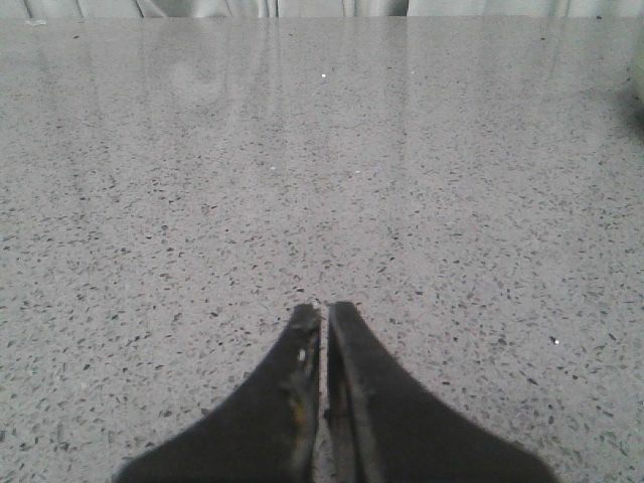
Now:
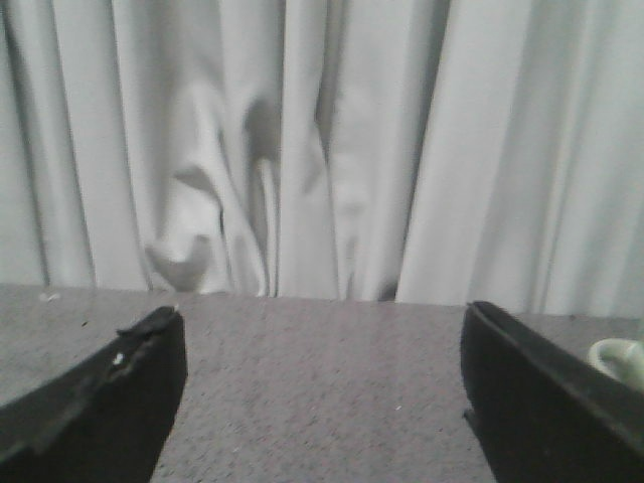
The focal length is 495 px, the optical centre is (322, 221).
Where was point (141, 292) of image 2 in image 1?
[132, 18]
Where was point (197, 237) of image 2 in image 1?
out of view
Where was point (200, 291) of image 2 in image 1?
[195, 15]
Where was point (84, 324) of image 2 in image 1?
[75, 37]
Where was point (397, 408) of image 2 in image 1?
[409, 74]
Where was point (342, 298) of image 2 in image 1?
[349, 15]
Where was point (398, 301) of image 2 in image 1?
[412, 15]
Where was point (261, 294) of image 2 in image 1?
[261, 15]
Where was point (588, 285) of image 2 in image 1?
out of view
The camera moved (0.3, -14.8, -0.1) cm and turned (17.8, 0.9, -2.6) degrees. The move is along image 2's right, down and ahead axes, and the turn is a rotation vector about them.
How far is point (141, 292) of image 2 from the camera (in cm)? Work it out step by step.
In image 1: (132, 18)
Lens distortion: small
Corrected for the turn = (132, 18) rotated by (-17.8, -0.9, 2.6) degrees = (143, 174)
Parallax in y = 174 - 292 = -118 px
Pixels from centre = 174 - 221 = -47 px
Depth = (focal length * move down - pixels from centre * move ahead) / parallax = (495 * (-14.8) - (-47) * (-0.1)) / (-118) = (-7326 - 4.7) / (-118) = -7330.7 / (-118) = 62.1 cm
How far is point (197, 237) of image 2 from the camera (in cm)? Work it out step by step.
In image 1: out of view, so can't triangulate
Depth ≈ 61.0 cm
